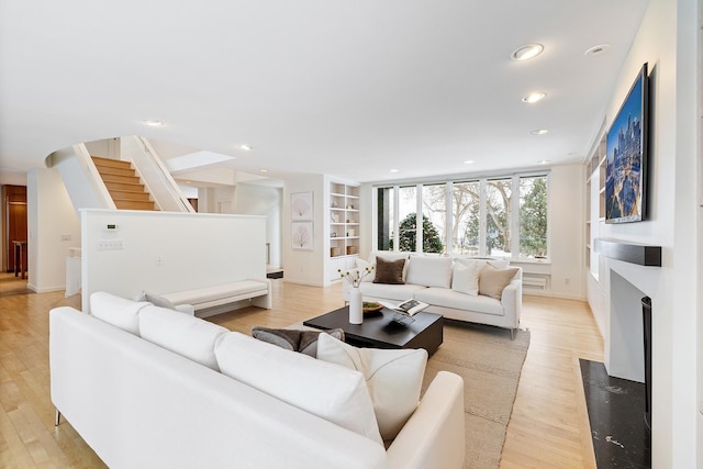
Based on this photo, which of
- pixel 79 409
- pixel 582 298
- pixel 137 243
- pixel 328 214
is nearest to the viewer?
pixel 79 409

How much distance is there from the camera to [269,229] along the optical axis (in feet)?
30.2

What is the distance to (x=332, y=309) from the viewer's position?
4.84 metres

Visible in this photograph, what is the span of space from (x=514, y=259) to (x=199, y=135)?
561 cm

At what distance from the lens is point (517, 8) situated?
1.57m

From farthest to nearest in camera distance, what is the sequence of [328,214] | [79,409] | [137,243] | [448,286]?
[328,214] > [448,286] > [137,243] > [79,409]

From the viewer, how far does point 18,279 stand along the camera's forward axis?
7.03 m

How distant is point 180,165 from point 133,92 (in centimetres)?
441

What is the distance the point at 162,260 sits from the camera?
12.9 feet

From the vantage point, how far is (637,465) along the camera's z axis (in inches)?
67.3

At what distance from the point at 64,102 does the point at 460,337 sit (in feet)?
14.6

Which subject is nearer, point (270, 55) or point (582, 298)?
point (270, 55)

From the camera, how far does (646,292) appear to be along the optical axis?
5.25 ft

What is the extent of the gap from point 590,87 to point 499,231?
4005 millimetres

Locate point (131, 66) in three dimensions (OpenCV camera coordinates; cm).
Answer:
(-149, -113, 213)

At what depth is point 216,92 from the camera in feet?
8.39

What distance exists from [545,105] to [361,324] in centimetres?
262

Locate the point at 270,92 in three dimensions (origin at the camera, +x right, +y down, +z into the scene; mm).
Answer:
(-657, -1154, 2570)

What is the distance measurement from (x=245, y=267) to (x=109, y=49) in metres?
3.44

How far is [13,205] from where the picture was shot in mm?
7758

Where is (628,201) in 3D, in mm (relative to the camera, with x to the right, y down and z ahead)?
(1632, -194, 1857)

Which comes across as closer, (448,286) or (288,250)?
(448,286)

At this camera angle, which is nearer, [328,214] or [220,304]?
[220,304]
